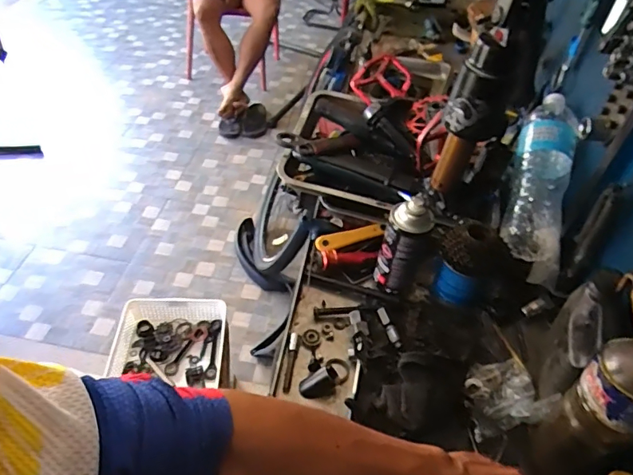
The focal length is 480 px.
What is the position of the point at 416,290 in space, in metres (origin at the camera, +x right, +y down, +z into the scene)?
(0.160, 0.085, 0.775)

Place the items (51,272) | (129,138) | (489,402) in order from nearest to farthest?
1. (489,402)
2. (51,272)
3. (129,138)

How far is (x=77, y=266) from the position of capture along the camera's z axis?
1.872m

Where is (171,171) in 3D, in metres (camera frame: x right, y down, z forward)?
(-0.704, -0.321, 2.327)

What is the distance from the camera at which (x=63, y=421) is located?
0.250 m

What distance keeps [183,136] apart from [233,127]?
0.259m

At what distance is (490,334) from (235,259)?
136.9 cm

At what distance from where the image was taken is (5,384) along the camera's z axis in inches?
9.65

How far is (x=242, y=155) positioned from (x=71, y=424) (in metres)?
2.325

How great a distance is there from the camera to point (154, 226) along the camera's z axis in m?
2.087

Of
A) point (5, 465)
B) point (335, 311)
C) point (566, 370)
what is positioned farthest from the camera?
point (335, 311)

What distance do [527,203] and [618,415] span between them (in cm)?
39.9

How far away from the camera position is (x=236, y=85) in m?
2.576

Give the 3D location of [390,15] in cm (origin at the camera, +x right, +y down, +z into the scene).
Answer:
(24.8, -74.4, 162.0)

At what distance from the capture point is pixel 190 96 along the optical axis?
9.154 feet

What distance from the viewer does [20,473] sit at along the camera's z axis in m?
0.226

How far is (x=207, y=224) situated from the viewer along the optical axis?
2.086 metres

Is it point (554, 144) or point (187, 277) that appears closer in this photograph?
point (554, 144)

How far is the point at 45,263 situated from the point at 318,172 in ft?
4.897

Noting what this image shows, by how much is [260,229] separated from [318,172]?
1.214 metres

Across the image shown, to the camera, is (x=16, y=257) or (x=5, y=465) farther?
(x=16, y=257)

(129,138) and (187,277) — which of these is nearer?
(187,277)

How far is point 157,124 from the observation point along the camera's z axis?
2.551 meters
